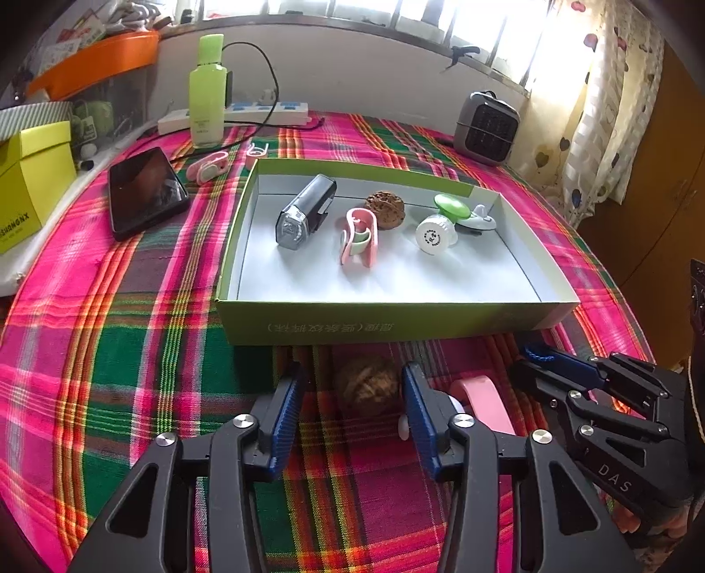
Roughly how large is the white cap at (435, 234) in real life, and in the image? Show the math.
Physical span ~ 2.7 cm
Opposite edges: (424, 218), (445, 249)
Apparent span = sqrt((445 - 424)**2 + (249 - 218)**2) = 37 px
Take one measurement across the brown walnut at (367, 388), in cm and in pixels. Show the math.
Physical span ~ 2.8 cm
Opposite edges: (367, 355), (367, 415)
Apparent span = 415 - 355 = 60 px
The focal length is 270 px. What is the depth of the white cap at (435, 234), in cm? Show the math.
Depth = focal length * physical span / apparent span = 270 * 2.7 / 37 = 19.7 cm
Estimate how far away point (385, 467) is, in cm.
10.6
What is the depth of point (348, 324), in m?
0.124
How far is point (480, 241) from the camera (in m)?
0.232
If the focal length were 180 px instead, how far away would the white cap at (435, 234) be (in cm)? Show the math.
Depth = focal length * physical span / apparent span = 180 * 2.7 / 37 = 13.1 cm
